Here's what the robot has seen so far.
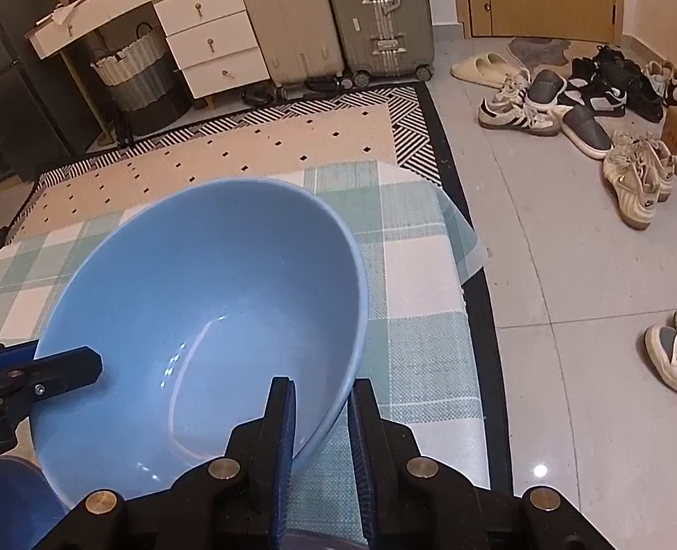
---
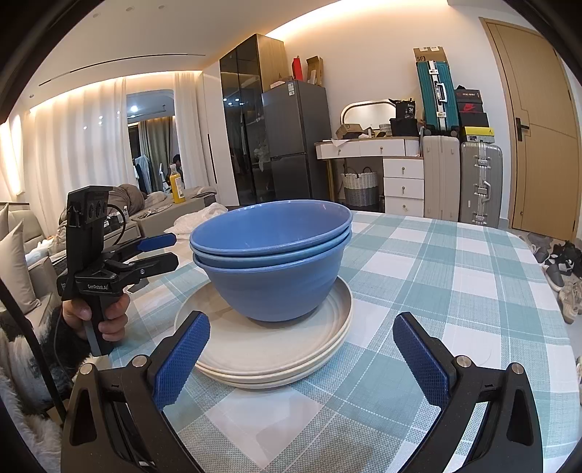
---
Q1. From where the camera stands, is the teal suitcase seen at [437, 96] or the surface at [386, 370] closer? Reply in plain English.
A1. I'd say the surface at [386, 370].

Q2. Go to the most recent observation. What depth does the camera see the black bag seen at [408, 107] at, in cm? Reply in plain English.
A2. Maybe 147.1 cm.

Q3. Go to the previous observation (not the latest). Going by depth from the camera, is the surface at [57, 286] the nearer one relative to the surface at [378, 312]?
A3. no

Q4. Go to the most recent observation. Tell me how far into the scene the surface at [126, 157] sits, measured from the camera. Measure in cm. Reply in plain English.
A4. The depth is 232.8 cm.

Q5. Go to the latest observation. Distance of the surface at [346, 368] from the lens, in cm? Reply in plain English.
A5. Looks like 20.2 cm.

